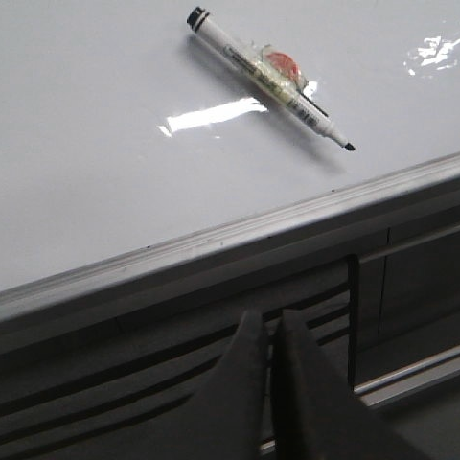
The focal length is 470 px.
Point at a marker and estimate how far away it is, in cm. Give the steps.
Position in the image: (247, 59)
Edge pixels: (264, 90), (280, 72)
Size in pixels = √((280 − 264)² + (90 − 72)²) = 24 px
Physical size ≈ 1.5 cm
Depth = focal length × physical size ÷ size in pixels = 470 × 1.5 ÷ 24 = 29.4 cm
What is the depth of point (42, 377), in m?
0.39
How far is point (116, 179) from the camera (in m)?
0.31
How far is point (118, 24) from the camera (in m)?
0.30
